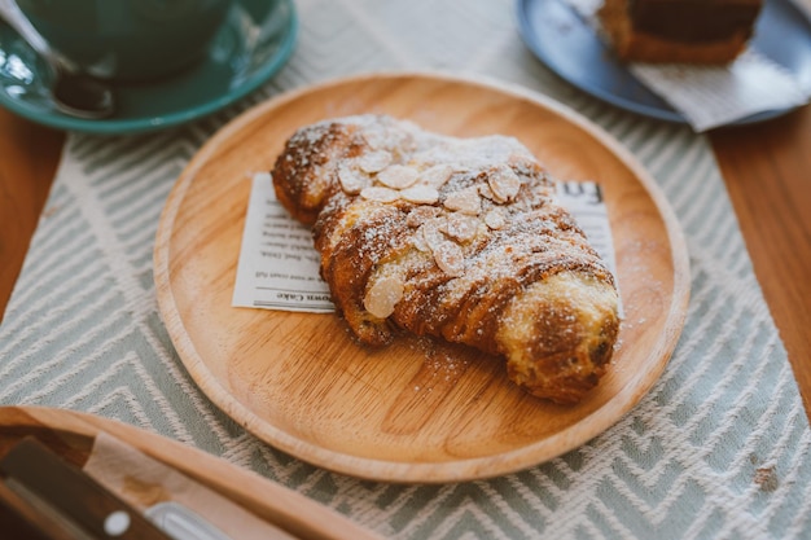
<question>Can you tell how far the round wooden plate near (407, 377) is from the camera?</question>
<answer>43.8 centimetres</answer>
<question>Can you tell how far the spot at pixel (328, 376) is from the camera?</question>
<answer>43.8 centimetres</answer>
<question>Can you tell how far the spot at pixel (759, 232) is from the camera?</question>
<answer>52.1 centimetres</answer>
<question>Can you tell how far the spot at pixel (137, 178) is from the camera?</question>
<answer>53.4 centimetres</answer>
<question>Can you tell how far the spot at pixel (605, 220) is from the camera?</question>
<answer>49.9 centimetres</answer>
